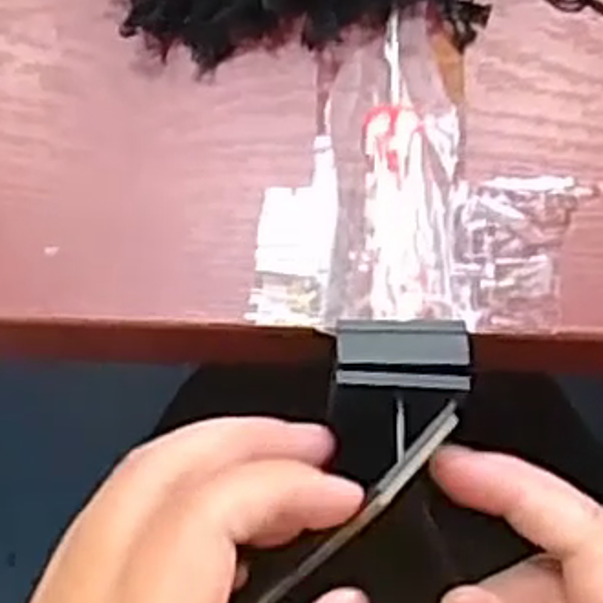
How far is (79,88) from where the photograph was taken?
1.102ft

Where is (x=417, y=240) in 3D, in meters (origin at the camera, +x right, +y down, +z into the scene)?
(0.030, -0.016, 0.310)

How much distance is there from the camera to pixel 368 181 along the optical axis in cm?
31.5

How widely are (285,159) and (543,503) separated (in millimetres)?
117

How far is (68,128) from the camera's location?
1.084ft

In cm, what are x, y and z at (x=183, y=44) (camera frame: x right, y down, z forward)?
(-3.5, -7.5, 34.0)

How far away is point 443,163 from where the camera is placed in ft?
1.04

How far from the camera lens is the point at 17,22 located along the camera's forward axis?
0.34m

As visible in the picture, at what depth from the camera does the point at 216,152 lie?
1.073 ft

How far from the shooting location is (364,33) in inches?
13.42

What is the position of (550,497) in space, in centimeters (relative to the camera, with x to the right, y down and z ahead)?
(5.7, 4.5, 27.4)

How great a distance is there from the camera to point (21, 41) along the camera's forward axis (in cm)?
34.3

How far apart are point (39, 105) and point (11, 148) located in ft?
0.05

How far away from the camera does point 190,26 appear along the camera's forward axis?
1.092 ft
